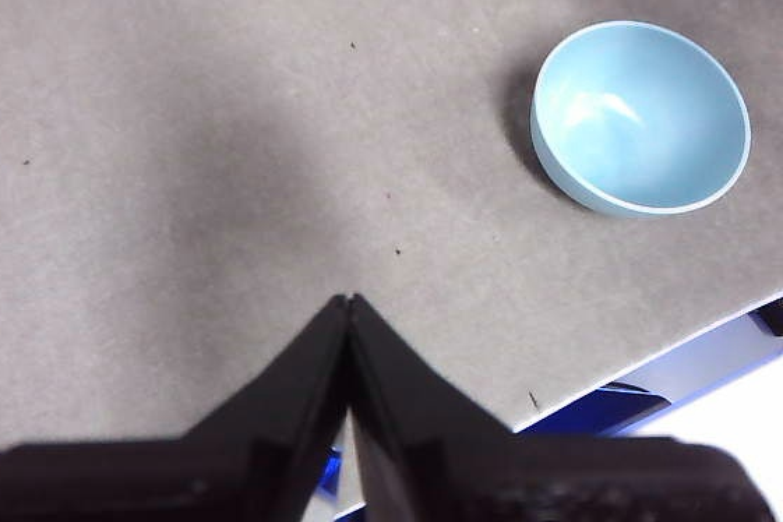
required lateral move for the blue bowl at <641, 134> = right
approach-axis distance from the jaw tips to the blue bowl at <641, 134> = 28.8 centimetres
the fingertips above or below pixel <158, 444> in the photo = above
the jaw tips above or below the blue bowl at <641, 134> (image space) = below
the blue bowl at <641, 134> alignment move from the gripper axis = right 18.7 centimetres, then down 3.9 centimetres
